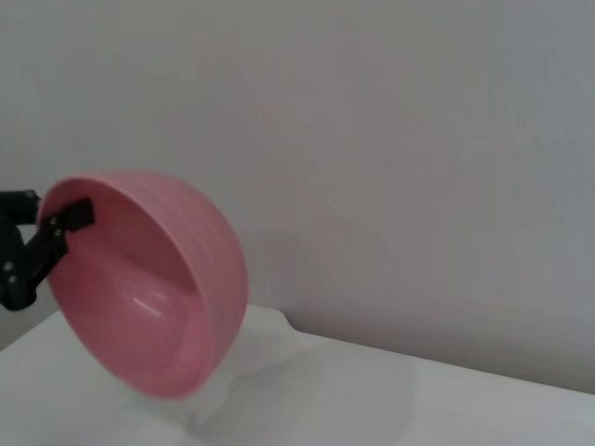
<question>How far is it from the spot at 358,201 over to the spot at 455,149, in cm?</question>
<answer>roughly 9.8 centimetres</answer>
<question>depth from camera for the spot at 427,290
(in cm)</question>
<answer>roughly 45.8 centimetres</answer>
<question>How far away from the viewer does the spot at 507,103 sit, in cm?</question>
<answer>roughly 32.8 centimetres</answer>
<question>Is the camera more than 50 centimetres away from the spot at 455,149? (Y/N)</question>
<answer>N</answer>
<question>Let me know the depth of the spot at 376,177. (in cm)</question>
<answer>roughly 41.5 centimetres</answer>
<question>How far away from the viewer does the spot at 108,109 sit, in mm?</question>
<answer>roughly 560 millimetres</answer>
